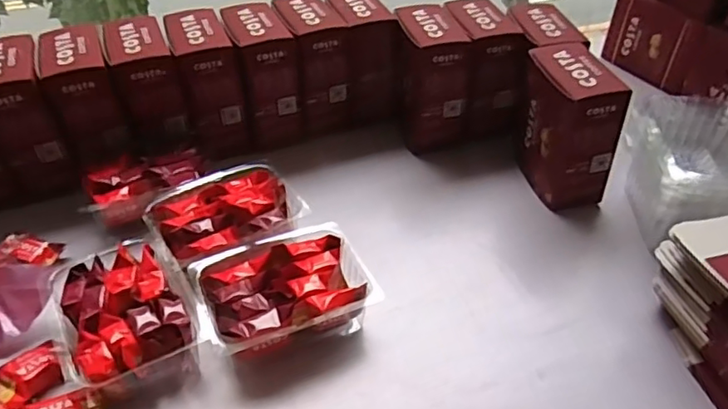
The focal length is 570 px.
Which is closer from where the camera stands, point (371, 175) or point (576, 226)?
point (576, 226)

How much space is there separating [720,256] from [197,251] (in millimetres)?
373

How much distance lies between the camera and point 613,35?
73.6 centimetres

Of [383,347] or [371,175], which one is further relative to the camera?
[371,175]

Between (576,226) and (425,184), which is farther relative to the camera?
(425,184)

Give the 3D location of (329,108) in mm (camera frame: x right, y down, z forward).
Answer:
(-37, -102, 609)

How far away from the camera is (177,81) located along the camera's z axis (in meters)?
0.523

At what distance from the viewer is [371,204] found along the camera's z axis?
0.580m

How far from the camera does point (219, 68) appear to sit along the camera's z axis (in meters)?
0.533

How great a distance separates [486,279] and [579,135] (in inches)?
5.75

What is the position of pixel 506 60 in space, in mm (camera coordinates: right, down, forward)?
(138, -140, 557)

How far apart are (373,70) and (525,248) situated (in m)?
0.237

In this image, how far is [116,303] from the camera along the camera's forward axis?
1.308 ft

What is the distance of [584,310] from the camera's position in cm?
44.7

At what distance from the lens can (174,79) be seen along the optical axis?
521 mm

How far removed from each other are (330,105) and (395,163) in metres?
0.093

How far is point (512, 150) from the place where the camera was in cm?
59.5

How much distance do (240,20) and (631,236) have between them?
0.416 m

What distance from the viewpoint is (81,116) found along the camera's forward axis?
504mm

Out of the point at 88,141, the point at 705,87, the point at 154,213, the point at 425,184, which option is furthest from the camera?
the point at 705,87

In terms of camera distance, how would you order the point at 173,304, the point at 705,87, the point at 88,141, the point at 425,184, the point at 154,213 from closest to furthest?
the point at 173,304 → the point at 154,213 → the point at 88,141 → the point at 425,184 → the point at 705,87

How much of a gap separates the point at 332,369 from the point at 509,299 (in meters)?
0.151

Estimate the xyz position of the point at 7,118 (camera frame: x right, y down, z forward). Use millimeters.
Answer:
(-299, -72, 482)
